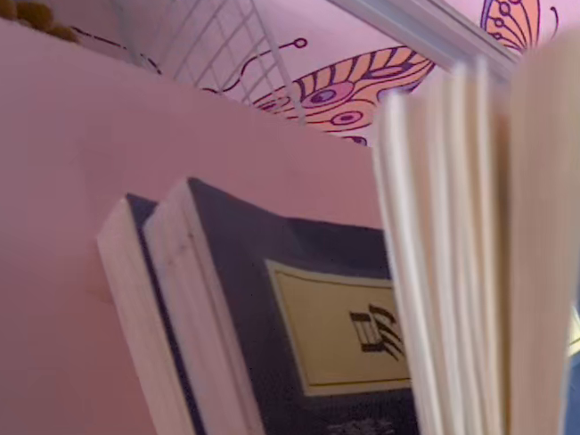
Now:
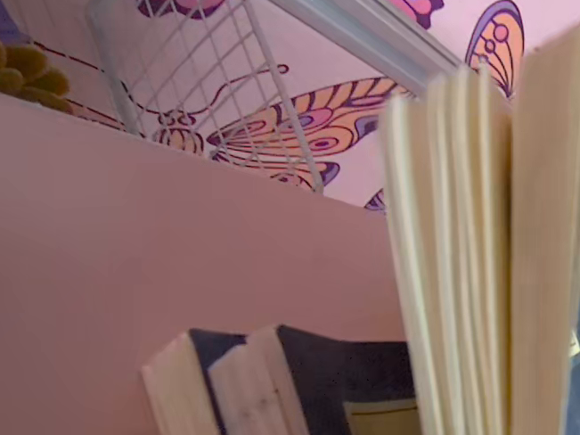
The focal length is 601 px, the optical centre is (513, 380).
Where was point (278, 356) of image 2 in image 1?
[191, 199]
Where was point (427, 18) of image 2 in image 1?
out of view
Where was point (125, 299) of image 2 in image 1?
[87, 183]
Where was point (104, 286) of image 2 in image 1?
[67, 170]
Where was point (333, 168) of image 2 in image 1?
[360, 142]
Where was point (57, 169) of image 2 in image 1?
[29, 73]
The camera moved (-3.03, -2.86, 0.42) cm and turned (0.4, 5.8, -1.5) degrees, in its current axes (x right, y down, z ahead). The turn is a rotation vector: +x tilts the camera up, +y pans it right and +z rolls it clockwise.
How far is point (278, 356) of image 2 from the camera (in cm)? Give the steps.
In image 1: (191, 199)
Lens distortion: small, but non-square pixels can throw off triangulation
Estimated depth: about 10.1 cm
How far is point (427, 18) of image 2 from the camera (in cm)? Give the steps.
In image 1: out of view, so can't triangulate
Estimated depth: about 42.6 cm
